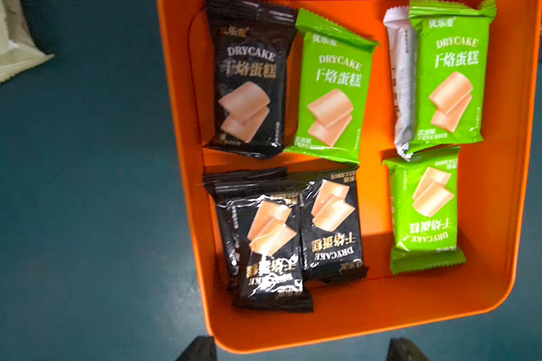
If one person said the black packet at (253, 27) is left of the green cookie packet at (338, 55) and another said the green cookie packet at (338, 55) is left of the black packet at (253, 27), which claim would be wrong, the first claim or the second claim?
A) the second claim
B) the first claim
A
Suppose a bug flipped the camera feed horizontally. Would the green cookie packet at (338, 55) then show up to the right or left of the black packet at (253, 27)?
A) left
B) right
A
